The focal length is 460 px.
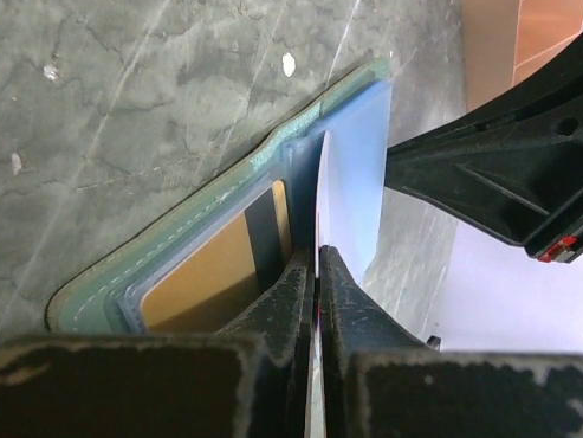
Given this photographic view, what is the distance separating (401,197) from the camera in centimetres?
28.8

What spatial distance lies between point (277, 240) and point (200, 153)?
0.126 feet

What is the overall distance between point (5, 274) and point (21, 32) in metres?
0.04

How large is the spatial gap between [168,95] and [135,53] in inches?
0.46

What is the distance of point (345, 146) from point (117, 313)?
0.339ft

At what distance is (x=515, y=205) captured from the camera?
207mm

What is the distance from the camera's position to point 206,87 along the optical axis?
0.11 m

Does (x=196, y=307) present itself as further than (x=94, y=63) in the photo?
Yes

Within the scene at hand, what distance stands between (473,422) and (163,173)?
0.09 metres

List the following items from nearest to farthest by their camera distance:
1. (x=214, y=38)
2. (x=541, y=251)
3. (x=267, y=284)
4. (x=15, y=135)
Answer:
(x=15, y=135) < (x=214, y=38) < (x=267, y=284) < (x=541, y=251)

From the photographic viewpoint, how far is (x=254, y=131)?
129mm

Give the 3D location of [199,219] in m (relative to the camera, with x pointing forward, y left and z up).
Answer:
(0.109, 0.021, 0.000)

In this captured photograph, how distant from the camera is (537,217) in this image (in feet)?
0.67

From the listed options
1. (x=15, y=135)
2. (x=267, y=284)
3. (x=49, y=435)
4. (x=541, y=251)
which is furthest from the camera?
(x=541, y=251)

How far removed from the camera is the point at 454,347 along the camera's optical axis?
25.15 inches

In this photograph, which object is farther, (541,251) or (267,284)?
(541,251)

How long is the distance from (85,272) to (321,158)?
0.08 metres

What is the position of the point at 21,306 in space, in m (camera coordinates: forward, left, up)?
(0.080, 0.045, -0.014)

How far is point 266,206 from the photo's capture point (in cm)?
12.9

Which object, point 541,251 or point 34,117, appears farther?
point 541,251

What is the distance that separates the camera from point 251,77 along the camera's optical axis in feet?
0.40

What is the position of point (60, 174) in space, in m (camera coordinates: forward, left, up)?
(0.081, 0.039, 0.008)

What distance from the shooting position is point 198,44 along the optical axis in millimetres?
102
